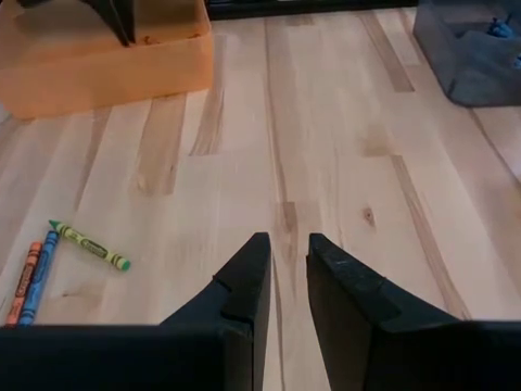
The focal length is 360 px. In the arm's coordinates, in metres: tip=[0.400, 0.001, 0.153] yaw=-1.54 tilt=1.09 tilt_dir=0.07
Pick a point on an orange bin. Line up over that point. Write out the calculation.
Orange bin: at (52, 63)
Where the gripper would land: (295, 384)
Gap right in the picture ~ -0.230 m
Gap up in the picture ~ 0.278 m
Picture right, in the arm's axes = (cos(yaw), sin(yaw)) = (cos(-1.54), sin(-1.54)) = (0.031, -1.000)
Picture up, in the arm's axes = (-sin(yaw), cos(yaw)) = (1.000, 0.031)
Move = gap right * picture right + gap up * picture up = -0.230 * (0.031, -1.000) + 0.278 * (1.000, 0.031) = (0.271, 0.239) m
Target = tip + move = (0.400, 0.001) + (0.271, 0.239) = (0.671, 0.240) m
Length of the move = sqrt(0.271**2 + 0.239**2) = 0.361 m
Lined up already (within 0.02 m)? 0.361 >= 0.02, so no
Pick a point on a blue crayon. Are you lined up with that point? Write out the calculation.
Blue crayon: at (33, 299)
Where the gripper would land: (295, 384)
Gap right in the picture ~ -0.192 m
Gap up in the picture ~ 0.057 m
Picture right, in the arm's axes = (cos(yaw), sin(yaw)) = (cos(-1.54), sin(-1.54)) = (0.031, -1.000)
Picture up, in the arm's axes = (-sin(yaw), cos(yaw)) = (1.000, 0.031)
Move = gap right * picture right + gap up * picture up = -0.192 * (0.031, -1.000) + 0.057 * (1.000, 0.031) = (0.051, 0.194) m
Target = tip + move = (0.400, 0.001) + (0.051, 0.194) = (0.451, 0.195) m
Length of the move = sqrt(0.051**2 + 0.194**2) = 0.201 m
Lined up (within 0.02 m)? 0.201 >= 0.02, so no
